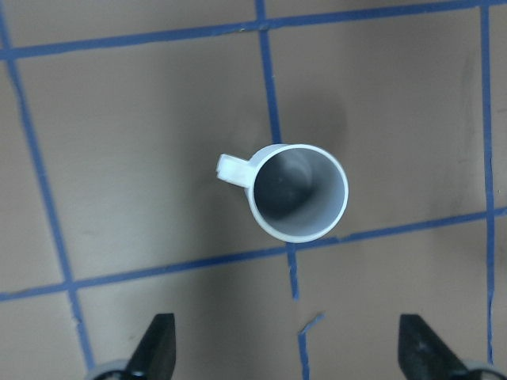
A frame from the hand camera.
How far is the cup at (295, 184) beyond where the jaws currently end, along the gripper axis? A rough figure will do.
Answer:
24 cm
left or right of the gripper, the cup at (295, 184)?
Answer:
Right
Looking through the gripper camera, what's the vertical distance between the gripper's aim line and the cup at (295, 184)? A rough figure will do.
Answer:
Up: 4 cm
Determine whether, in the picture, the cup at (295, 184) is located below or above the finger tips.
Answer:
Above
